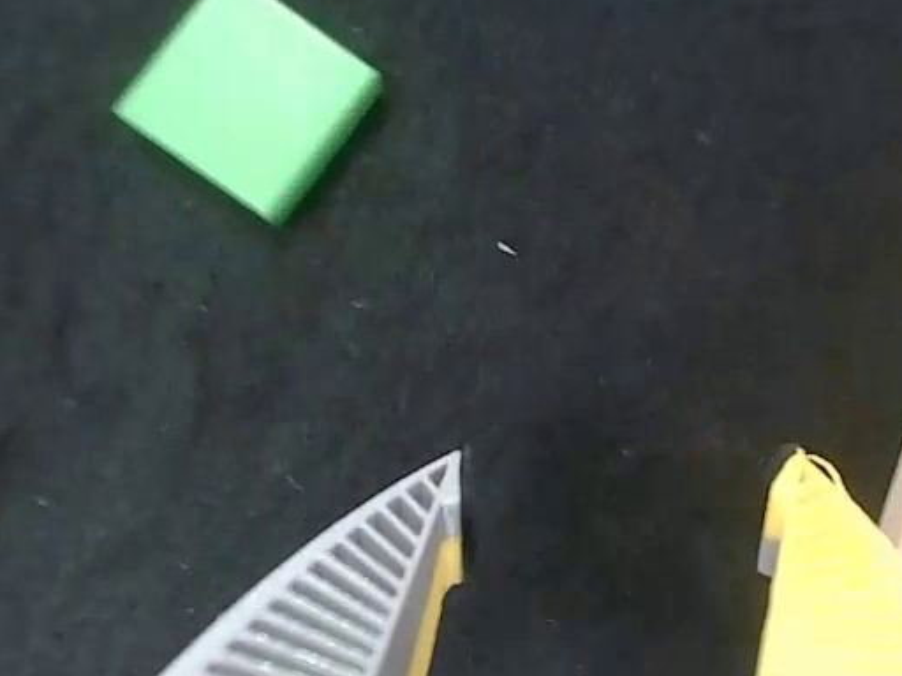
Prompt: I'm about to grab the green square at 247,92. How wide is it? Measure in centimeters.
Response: about 3.8 centimeters

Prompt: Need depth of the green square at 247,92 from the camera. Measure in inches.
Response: about 6.1 inches

